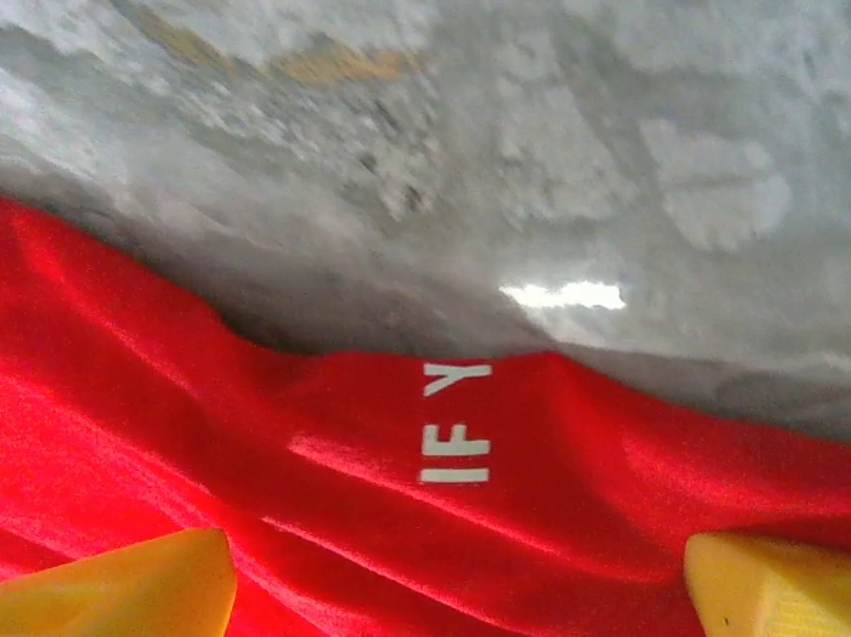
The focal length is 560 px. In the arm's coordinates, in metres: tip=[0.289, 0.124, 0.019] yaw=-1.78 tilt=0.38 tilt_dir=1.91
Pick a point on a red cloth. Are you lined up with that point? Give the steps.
Red cloth: at (148, 424)
Where the gripper would land: (473, 532)
Offset right in the picture ~ -0.060 m
Offset up in the picture ~ 0.014 m
Picture right, in the arm's axes = (cos(yaw), sin(yaw)) = (cos(-1.78), sin(-1.78)) = (-0.208, -0.978)
Picture up, in the arm's axes = (-sin(yaw), cos(yaw)) = (0.978, -0.208)
Move = offset right * picture right + offset up * picture up = -0.060 * (-0.208, -0.978) + 0.014 * (0.978, -0.208) = (0.026, 0.056) m
New position = tip + move = (0.289, 0.124) + (0.026, 0.056) = (0.315, 0.180) m
Distance to move = sqrt(0.026**2 + 0.056**2) = 0.062 m
Lined up (within 0.02 m)? 0.062 >= 0.02, so no
